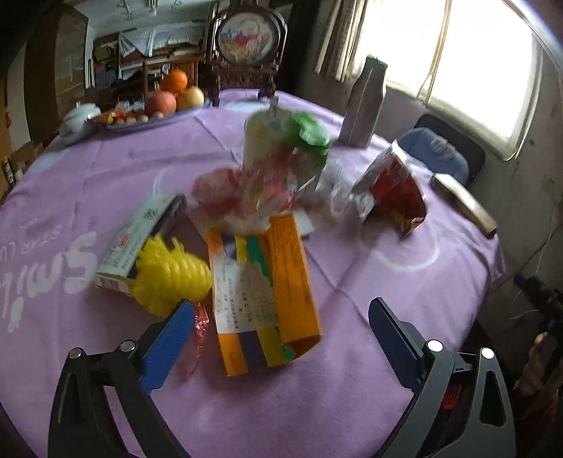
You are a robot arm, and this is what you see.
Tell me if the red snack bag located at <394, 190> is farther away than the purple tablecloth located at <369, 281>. yes
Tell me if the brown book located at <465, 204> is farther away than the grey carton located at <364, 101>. no
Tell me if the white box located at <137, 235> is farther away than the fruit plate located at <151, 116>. no
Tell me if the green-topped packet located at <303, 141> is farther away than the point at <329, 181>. no
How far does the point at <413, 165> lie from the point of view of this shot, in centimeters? 39.8 centimeters, roughly.
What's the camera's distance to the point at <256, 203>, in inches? Roughly 6.2 inches from the viewpoint.
